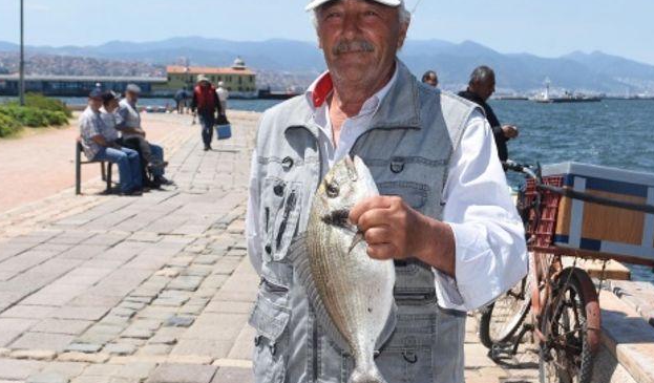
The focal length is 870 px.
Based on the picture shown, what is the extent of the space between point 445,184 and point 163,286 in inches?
239

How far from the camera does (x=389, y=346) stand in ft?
7.07

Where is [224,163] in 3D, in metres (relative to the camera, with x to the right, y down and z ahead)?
(-2.26, -0.62, 19.11)

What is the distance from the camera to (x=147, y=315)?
6.99m

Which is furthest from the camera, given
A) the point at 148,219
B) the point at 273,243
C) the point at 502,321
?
the point at 148,219

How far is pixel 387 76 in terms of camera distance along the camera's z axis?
92.9 inches

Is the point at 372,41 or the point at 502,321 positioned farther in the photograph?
the point at 502,321

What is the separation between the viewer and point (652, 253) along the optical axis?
485cm

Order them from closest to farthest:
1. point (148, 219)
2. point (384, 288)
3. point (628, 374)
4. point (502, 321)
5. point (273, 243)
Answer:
1. point (384, 288)
2. point (273, 243)
3. point (628, 374)
4. point (502, 321)
5. point (148, 219)

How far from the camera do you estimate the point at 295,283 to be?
7.49 ft

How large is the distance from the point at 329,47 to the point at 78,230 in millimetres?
8725

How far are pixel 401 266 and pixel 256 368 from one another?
56cm

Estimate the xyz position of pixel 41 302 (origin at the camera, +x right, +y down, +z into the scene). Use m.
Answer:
(-2.35, 0.91, 7.22)

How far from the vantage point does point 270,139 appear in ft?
8.19

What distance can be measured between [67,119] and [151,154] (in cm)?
2007

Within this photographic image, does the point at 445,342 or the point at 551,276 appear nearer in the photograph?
the point at 445,342

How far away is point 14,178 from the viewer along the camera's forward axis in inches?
614

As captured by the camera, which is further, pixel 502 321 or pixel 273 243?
pixel 502 321

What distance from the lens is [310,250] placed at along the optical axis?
200 cm

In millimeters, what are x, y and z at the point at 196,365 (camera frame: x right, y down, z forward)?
(-855, 1146, 5747)

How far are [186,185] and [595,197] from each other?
36.3 feet

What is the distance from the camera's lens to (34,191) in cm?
1412

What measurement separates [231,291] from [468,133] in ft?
19.1
